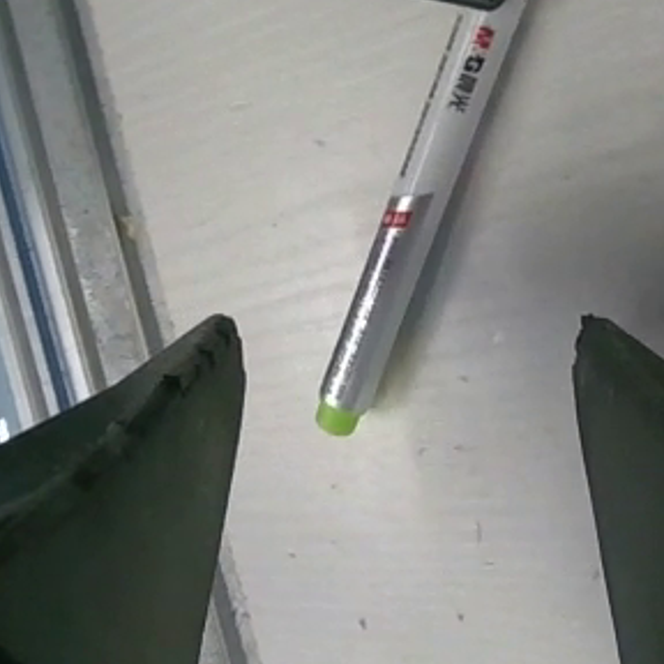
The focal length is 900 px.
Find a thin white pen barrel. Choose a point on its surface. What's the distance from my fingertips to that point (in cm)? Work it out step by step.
Where the fingertips would meet: at (409, 336), depth ≈ 14.9 cm
Thin white pen barrel: at (485, 38), depth ≈ 15.1 cm
Ahead = object depth - fingertip depth = 15.1 - 14.9 = 0.2 cm
Right of the fingertips ≈ 1.3 cm
Down from the fingertips ≈ -5.0 cm
Straight-line distance = sqrt(ahead^2 + right^2 + down^2) = sqrt(0.2^2 + 1.3^2 + (-5.0)^2) = 5.2 cm
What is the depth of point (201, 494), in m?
0.118
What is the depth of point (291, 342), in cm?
20.2
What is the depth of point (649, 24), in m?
0.142
